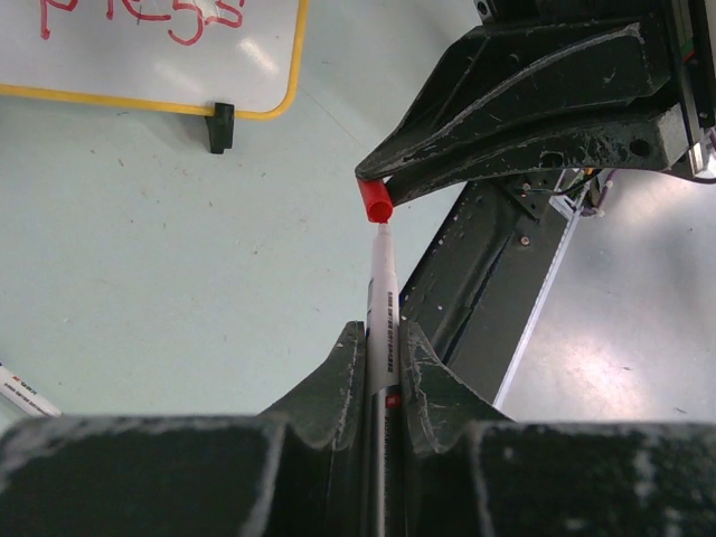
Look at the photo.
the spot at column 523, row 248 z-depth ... 18.7 inches
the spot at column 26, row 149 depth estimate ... 12.3 inches
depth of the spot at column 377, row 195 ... 7.9 inches
